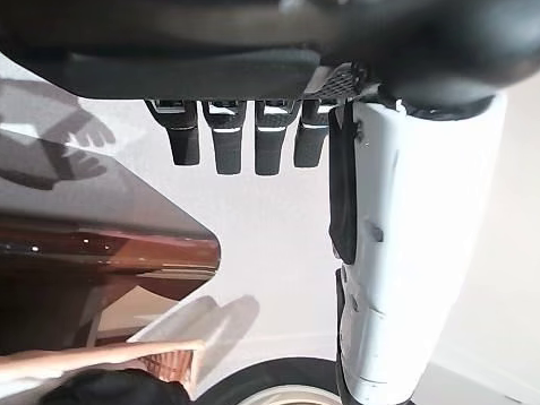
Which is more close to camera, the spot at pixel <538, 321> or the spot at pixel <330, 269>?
The spot at pixel <330, 269>.
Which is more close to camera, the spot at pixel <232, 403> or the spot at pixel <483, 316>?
The spot at pixel <232, 403>.
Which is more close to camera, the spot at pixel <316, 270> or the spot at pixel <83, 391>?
The spot at pixel <83, 391>.
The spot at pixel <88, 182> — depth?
About 0.41m.
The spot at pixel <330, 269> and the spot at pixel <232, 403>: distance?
About 0.65m.
